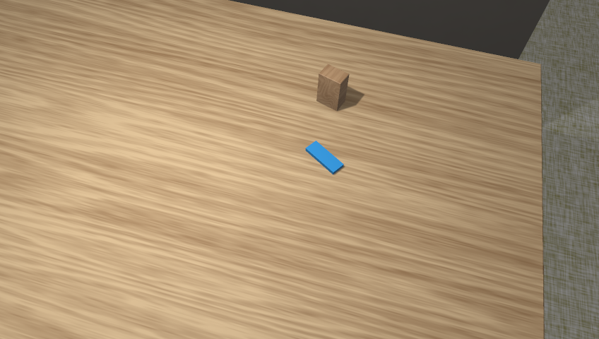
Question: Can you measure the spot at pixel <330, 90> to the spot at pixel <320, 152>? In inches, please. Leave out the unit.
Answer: 4.3

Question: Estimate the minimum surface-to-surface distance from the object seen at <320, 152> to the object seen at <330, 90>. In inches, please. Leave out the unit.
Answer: 3.1

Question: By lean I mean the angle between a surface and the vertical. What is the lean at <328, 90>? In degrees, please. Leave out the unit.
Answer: 0

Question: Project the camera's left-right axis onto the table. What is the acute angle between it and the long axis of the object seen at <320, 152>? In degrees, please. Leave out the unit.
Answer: 47

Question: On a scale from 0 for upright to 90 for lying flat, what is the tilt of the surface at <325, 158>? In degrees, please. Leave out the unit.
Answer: 90

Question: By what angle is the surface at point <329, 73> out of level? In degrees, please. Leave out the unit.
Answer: 1

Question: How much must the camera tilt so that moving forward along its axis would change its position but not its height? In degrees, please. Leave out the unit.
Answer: 55

